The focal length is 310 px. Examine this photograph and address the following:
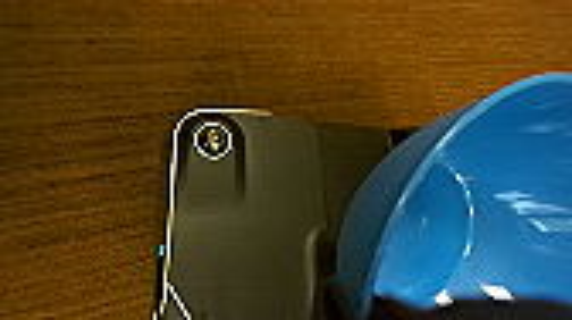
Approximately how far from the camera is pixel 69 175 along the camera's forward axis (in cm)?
57.1

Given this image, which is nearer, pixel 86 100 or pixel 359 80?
pixel 86 100

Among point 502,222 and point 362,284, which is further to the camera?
point 502,222

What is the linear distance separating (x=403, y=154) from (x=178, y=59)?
0.62 m

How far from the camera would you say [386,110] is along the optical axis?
33.94 inches

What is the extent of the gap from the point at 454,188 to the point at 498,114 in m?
0.05

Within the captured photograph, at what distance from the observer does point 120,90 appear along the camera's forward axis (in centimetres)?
61.2

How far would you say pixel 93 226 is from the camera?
496mm

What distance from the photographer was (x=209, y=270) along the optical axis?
0.43m

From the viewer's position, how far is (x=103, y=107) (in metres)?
0.60

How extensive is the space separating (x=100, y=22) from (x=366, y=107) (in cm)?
66.5

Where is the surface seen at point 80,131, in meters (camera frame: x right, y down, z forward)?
(-0.400, -0.057, 0.601)

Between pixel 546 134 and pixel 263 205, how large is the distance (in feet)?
1.23

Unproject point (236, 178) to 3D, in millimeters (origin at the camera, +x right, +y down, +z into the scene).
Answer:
(-76, 29, 481)

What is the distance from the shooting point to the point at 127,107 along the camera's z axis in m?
0.58

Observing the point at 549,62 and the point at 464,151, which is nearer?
the point at 464,151

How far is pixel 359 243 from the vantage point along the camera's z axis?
0.13 meters

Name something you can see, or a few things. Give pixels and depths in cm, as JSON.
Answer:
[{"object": "blue bowl", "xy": [478, 195], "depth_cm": 17.8}]
